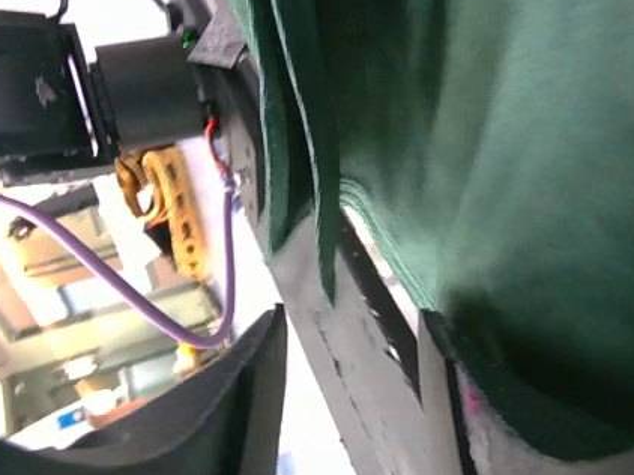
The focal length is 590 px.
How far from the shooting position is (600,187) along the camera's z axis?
9.1cm

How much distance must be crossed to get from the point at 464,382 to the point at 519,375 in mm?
41

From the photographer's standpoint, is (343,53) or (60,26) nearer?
(343,53)

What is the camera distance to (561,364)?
0.113 metres

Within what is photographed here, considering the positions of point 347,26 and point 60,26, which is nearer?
point 347,26

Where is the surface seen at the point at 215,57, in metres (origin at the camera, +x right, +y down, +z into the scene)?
(-0.055, -0.098, 0.325)

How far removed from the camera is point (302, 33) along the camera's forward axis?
5.35 inches

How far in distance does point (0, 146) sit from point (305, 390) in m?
0.215

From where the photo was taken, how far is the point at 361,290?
0.220m

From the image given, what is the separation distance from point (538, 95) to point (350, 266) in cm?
13.4

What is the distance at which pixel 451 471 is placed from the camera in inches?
3.69

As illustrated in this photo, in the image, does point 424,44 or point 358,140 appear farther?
point 358,140

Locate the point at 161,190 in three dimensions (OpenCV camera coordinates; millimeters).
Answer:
(-192, -59, 744)

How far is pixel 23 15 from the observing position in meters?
0.316

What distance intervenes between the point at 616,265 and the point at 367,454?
19.4 cm

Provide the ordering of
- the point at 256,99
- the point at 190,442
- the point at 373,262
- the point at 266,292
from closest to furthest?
the point at 190,442
the point at 373,262
the point at 256,99
the point at 266,292

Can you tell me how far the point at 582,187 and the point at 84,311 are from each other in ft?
15.573

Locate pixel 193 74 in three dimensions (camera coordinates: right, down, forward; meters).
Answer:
(-0.071, -0.094, 0.345)

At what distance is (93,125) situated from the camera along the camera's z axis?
13.21 inches

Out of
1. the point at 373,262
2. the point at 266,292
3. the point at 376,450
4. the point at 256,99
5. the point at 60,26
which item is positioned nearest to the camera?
the point at 373,262

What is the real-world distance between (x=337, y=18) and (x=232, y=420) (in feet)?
0.386

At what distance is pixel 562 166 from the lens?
0.098 m

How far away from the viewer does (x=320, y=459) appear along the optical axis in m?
0.377
